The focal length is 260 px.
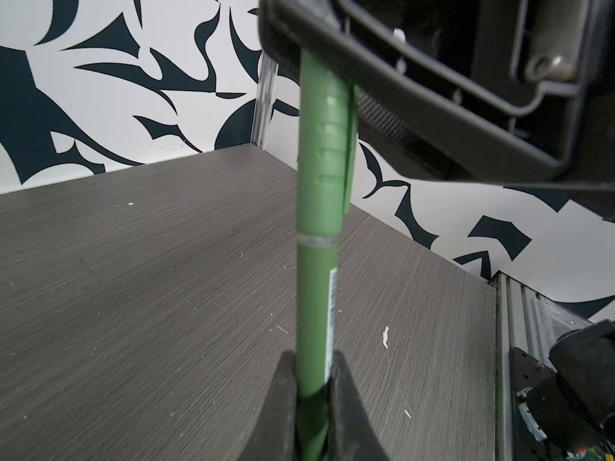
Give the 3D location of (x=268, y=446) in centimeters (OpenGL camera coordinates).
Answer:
(-0.8, -4.0, -5.3)

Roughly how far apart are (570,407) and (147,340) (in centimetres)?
46.6

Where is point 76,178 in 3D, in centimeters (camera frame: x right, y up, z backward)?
(-43.3, 9.3, -48.2)

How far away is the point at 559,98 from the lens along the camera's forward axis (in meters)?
0.060

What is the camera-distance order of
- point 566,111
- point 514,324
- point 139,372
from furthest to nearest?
point 514,324 > point 139,372 > point 566,111

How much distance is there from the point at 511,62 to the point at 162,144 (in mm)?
666

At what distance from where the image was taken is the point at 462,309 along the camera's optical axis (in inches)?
18.09

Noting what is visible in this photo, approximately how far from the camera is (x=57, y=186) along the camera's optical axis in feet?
1.396

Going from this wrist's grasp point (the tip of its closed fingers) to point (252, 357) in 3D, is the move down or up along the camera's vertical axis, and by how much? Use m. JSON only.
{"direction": "down", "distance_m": 0.091}

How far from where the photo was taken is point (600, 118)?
0.059m

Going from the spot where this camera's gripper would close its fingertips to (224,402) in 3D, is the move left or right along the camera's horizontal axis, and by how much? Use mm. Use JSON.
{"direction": "left", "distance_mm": 83}

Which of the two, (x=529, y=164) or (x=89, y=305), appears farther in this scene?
(x=89, y=305)

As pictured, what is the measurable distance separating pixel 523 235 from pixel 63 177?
897 mm

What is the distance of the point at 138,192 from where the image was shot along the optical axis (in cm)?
46.9

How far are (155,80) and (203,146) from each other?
18.5 centimetres

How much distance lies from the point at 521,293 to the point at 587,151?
0.624 metres

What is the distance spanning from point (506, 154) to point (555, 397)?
383mm

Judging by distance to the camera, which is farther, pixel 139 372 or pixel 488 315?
pixel 488 315

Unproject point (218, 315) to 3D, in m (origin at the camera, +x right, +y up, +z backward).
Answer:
(-0.113, -0.100, -0.332)

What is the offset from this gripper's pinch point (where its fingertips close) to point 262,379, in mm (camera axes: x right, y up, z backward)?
(-49, -106, -194)

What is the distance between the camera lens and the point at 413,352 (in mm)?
368

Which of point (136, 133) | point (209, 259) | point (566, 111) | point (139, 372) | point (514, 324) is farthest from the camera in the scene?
point (136, 133)

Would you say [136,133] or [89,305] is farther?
[136,133]

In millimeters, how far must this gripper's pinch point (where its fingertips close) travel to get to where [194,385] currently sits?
231

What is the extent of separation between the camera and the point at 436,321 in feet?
1.385

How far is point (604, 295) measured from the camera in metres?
0.495

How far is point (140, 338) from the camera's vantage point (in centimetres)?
28.8
